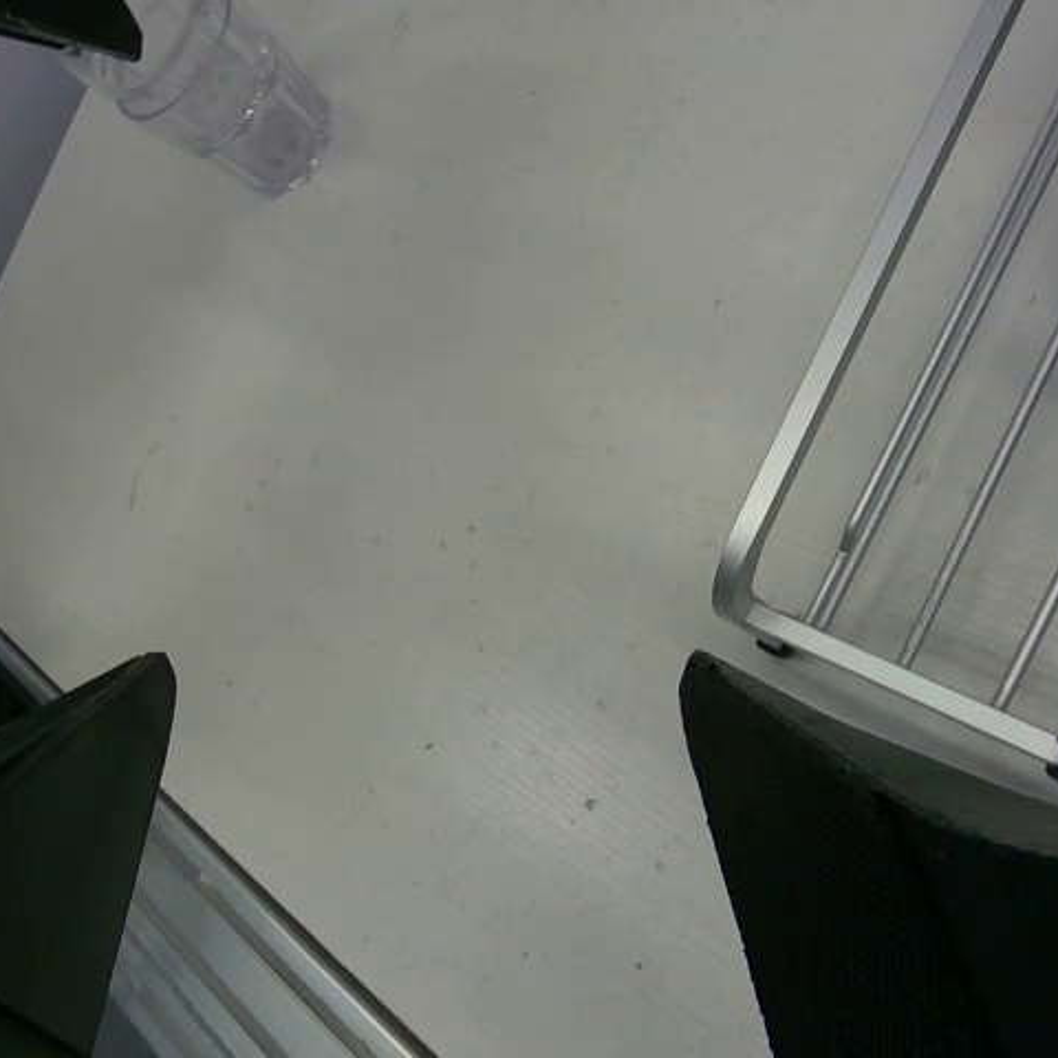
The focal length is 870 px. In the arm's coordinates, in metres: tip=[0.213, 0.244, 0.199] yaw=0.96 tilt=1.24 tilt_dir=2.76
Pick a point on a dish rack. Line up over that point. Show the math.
Dish rack: pixel (964, 596)
Going straight down, the gripper lands at: (725, 726)
Offset right in the image ≈ 0.078 m
Offset up in the image ≈ 0.035 m
Image right, in the arm's axes = (cos(yaw), sin(yaw)) = (cos(0.96), sin(0.96)) = (0.574, 0.819)
Image up, in the arm's axes = (-sin(yaw), cos(yaw)) = (-0.819, 0.574)
Move = offset right × image right + offset up × image up = 0.078 × (0.574, 0.819) + 0.035 × (-0.819, 0.574) = (0.016, 0.084) m
Target = tip + move = (0.213, 0.244) + (0.016, 0.084) = (0.229, 0.328) m
Length of the move = √(0.016² + 0.084²) = 0.086 m
Lined up before moving (within 0.02 m)? 0.086 ≥ 0.02, so no
